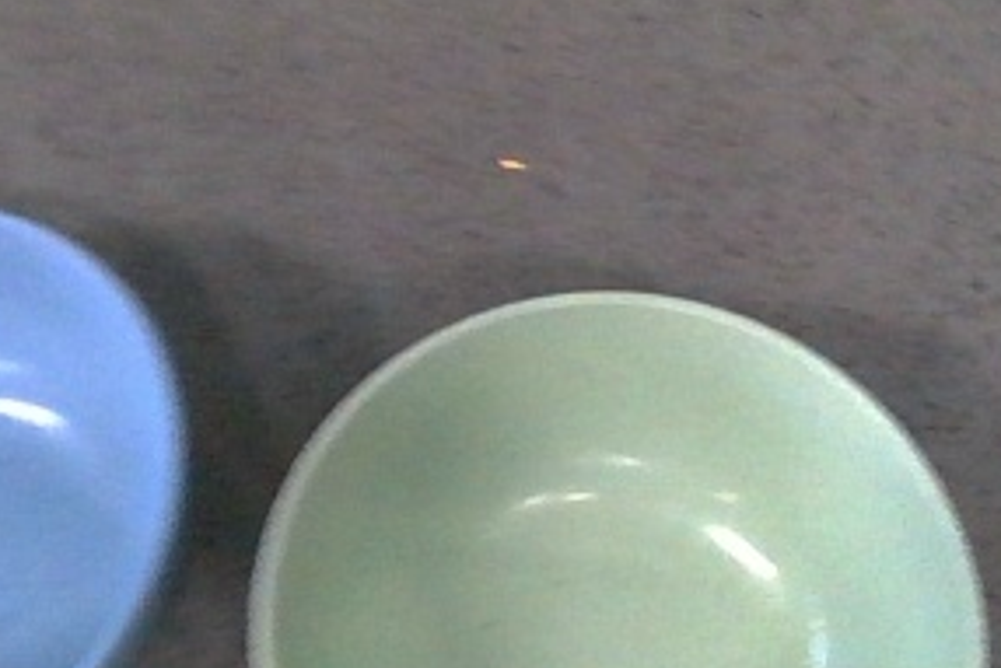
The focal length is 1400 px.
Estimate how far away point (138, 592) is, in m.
0.273
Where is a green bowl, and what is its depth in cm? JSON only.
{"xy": [621, 648], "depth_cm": 31.5}
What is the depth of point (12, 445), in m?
0.346
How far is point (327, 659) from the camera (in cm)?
28.1
